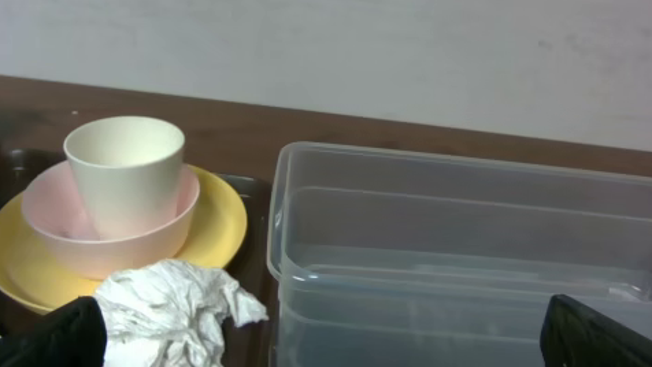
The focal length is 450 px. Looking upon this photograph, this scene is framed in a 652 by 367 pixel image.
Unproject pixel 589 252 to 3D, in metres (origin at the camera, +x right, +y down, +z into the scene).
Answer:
(0.212, 0.056, 0.362)

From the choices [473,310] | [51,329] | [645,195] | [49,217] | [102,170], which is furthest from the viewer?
[645,195]

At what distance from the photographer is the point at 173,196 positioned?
310mm

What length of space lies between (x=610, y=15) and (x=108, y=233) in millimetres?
600

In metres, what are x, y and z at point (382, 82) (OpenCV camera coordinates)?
(0.076, -0.135, 0.594)

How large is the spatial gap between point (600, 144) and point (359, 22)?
0.384 metres

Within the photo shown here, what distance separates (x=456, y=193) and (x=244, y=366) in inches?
7.41

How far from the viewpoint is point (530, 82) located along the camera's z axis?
1.931 ft

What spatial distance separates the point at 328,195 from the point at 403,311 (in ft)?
0.422

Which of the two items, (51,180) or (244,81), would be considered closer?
(51,180)

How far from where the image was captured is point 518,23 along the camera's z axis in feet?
1.803

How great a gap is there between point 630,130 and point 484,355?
1.774ft

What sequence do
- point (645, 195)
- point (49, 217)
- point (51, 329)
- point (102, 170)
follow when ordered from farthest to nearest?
point (645, 195), point (49, 217), point (102, 170), point (51, 329)

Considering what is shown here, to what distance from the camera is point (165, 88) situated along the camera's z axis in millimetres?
604

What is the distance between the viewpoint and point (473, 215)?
1.125ft

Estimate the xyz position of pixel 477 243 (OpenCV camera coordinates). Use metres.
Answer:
(0.121, 0.048, 0.359)

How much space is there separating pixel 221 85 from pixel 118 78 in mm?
142

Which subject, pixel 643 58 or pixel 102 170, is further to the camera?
pixel 643 58

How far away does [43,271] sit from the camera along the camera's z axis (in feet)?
0.991

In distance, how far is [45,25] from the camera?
56.1 centimetres

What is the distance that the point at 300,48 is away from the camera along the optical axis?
0.572m

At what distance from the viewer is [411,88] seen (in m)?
0.597

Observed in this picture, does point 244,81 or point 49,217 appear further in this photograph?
point 244,81
